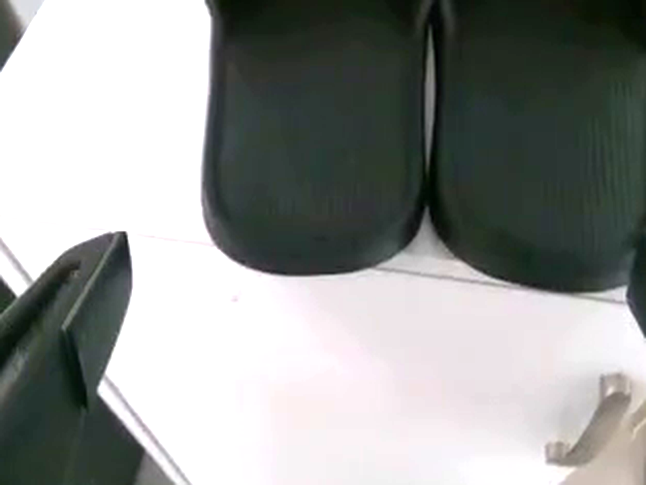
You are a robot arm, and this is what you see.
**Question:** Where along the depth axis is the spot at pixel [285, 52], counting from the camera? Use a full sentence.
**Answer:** The spot at pixel [285, 52] appears at a camera distance of 28.9 centimeters.

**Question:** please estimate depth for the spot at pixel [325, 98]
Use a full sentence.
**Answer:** From where the picture was taken, the spot at pixel [325, 98] is about 27.9 centimeters away.

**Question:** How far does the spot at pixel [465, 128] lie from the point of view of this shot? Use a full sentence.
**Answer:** As far as I can tell, the spot at pixel [465, 128] is 26.8 centimeters from the camera.

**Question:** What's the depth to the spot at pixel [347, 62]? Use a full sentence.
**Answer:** Seen from the camera, the spot at pixel [347, 62] lies at a depth of 28.6 centimeters.

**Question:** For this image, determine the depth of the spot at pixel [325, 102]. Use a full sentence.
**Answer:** The distance between the camera and the spot at pixel [325, 102] comes out to 27.9 centimeters.

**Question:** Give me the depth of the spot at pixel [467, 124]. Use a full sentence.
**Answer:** The spot at pixel [467, 124] has a depth from the camera of 27.0 centimeters.

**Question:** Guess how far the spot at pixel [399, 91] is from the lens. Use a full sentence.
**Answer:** The estimated depth of the spot at pixel [399, 91] from the camera is 27.9 centimeters.

